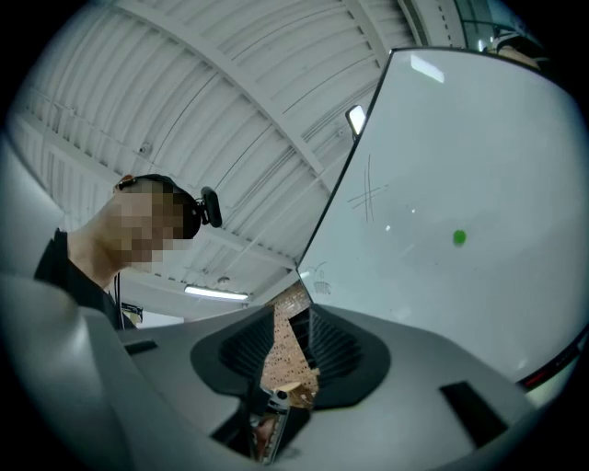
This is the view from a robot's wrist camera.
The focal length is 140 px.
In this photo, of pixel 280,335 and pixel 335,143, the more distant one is pixel 280,335.
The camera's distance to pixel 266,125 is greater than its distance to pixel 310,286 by 0.47 metres.
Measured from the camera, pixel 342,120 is 1.46 metres away.
